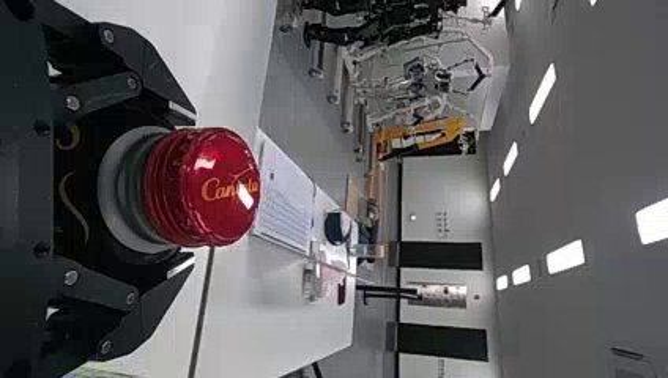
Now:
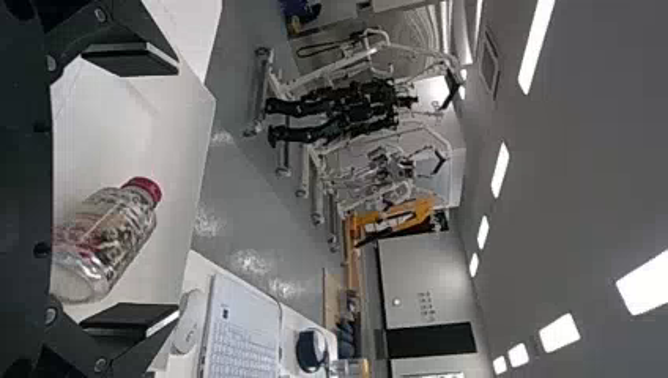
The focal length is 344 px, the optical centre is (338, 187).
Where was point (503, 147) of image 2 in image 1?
[551, 68]
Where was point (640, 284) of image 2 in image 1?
[660, 215]
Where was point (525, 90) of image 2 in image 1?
[591, 1]
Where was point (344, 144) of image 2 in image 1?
[380, 51]
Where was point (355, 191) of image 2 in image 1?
[386, 101]
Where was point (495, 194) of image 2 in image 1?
[531, 120]
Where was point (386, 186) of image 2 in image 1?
[419, 100]
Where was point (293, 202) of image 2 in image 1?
[325, 106]
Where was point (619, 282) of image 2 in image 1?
[639, 213]
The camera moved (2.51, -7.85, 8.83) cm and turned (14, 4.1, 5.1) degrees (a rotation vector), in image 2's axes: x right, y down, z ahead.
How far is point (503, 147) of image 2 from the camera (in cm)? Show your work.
In image 1: (551, 68)
Lens distortion: small
Without the rotation = (551, 68) rotated by (-14, -4.1, -5.1) degrees = (501, 144)
Parallax in y = 144 - 147 = -3 px, too small to triangulate
Depth ≈ 465.7 cm
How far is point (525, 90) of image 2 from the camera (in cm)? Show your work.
In image 1: (591, 1)
Lens distortion: small
Without the rotation = (591, 1) rotated by (-14, -4.1, -5.1) degrees = (522, 87)
Parallax in x = 522 - 525 = -3 px, too small to triangulate
Depth ≈ 378.1 cm
